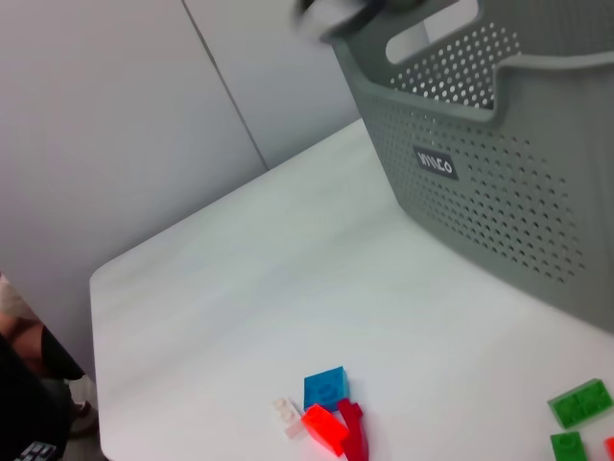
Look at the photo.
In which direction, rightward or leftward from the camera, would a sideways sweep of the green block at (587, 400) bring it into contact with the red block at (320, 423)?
leftward
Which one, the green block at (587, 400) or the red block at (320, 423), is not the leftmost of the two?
the green block
